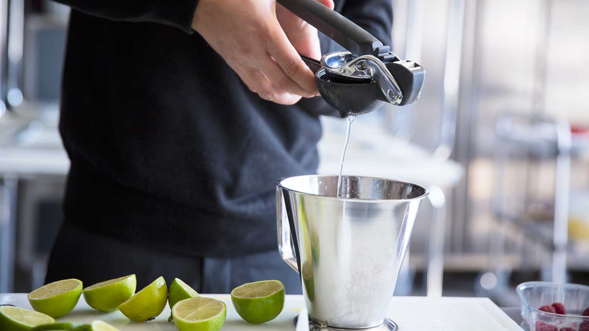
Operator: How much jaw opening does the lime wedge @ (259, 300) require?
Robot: 49 mm
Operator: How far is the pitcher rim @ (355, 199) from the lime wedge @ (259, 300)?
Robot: 136 mm
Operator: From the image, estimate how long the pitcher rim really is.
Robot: 145 mm
